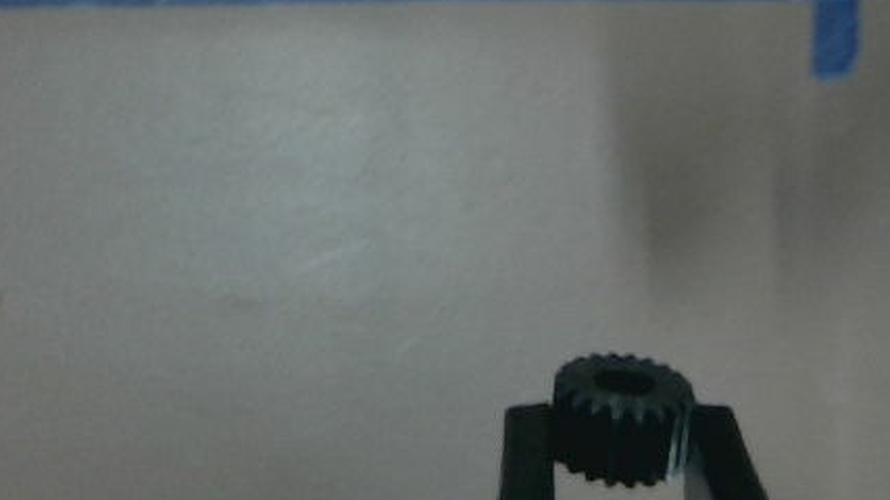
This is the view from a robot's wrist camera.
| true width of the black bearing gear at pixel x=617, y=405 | 2.0 cm |
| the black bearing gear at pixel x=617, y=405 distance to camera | 14.6 cm |
